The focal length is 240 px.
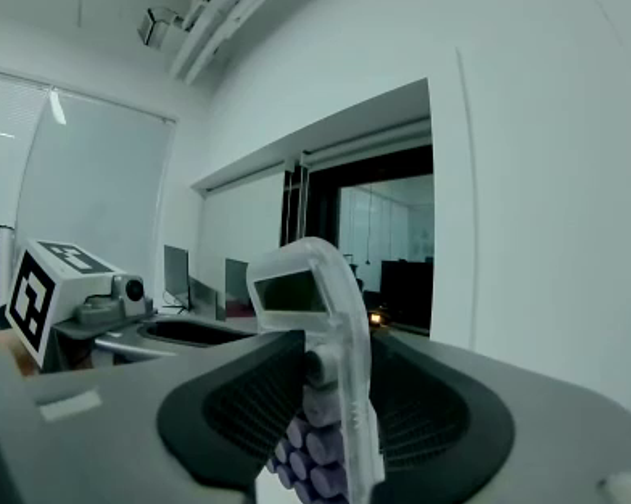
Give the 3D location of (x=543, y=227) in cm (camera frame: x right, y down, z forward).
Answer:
(46.3, -3.7, 37.5)

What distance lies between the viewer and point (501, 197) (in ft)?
1.434

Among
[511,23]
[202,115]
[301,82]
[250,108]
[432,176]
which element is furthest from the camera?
[202,115]

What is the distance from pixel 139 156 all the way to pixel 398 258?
2214 mm

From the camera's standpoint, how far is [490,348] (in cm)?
45.0

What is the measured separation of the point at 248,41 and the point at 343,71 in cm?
148.9

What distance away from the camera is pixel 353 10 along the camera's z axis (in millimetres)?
761

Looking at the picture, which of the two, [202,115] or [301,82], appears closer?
[301,82]

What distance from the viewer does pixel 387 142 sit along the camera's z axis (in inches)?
33.43

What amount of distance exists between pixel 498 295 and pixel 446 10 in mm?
858

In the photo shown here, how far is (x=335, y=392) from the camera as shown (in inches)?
3.99

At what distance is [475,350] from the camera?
0.473 metres

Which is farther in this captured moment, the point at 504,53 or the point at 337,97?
the point at 337,97

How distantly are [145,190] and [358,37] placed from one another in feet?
6.573

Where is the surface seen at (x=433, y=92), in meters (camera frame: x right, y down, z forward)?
(0.315, -0.428, 0.525)

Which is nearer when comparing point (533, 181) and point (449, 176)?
point (533, 181)

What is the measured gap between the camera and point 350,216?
1026 millimetres

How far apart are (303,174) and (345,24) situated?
731 mm

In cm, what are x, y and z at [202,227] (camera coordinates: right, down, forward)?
(-103.3, -20.2, 213.7)

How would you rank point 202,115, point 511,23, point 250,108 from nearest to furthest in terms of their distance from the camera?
point 511,23 → point 250,108 → point 202,115

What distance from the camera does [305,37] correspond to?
99.5 centimetres

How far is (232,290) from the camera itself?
0.887m

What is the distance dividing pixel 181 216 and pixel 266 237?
1.177 meters
